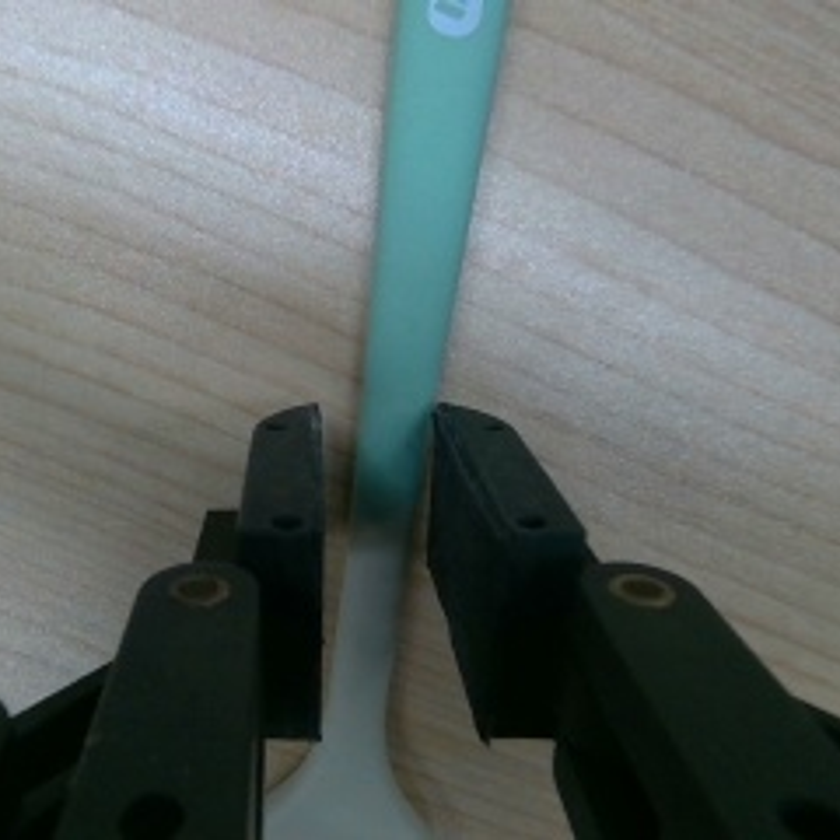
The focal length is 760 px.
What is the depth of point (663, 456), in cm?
11.2
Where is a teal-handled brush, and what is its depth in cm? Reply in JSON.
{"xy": [337, 799], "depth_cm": 10.6}
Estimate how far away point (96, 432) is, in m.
0.11
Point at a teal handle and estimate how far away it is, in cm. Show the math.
Pixel: (414, 302)
Endpoints: (376, 251), (459, 266)
Size in the image = sqrt((459 - 376)^2 + (266 - 251)^2) = 84 px
True size: about 1.2 cm
Distance from the camera = focal length * true size / size in the image = 760 * 1.2 / 84 = 10.9 cm
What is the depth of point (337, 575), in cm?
10.0
